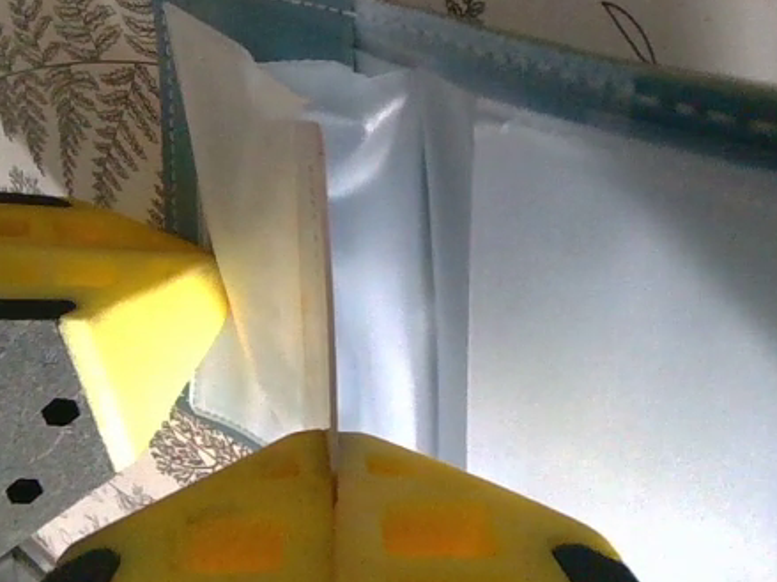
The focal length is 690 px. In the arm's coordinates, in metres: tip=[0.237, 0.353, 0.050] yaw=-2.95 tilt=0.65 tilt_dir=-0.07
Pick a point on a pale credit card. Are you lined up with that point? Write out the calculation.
Pale credit card: at (326, 276)
Spot straight below the gripper: (436, 373)
Error right in the picture ≈ -0.015 m
Error up in the picture ≈ 0.016 m
Picture right, in the arm's axes = (cos(yaw), sin(yaw)) = (cos(-2.95), sin(-2.95)) = (-0.982, -0.190)
Picture up, in the arm's axes = (-sin(yaw), cos(yaw)) = (0.190, -0.982)
Move = error right * picture right + error up * picture up = -0.015 * (-0.982, -0.190) + 0.016 * (0.190, -0.982) = (0.018, -0.013) m
Goal = tip + move = (0.237, 0.353) + (0.018, -0.013) = (0.255, 0.340) m
Length of the move = sqrt(0.018^2 + (-0.013)^2) = 0.022 m
Lined up (within 0.02 m)? 0.022 >= 0.02, so no
